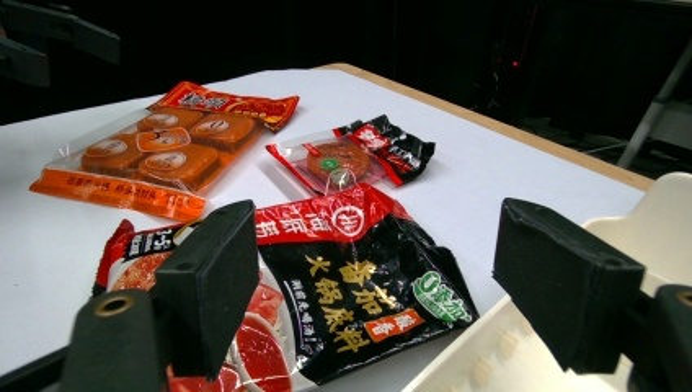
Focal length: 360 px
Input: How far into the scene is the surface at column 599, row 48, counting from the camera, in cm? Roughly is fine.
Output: 166cm
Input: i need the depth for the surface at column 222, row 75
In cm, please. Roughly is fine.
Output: 119cm
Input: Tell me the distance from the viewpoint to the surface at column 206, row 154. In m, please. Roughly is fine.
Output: 0.35m
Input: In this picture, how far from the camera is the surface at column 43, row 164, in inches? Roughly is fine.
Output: 14in
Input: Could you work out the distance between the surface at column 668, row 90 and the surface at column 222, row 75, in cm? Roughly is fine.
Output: 155cm
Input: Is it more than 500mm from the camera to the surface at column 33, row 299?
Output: No
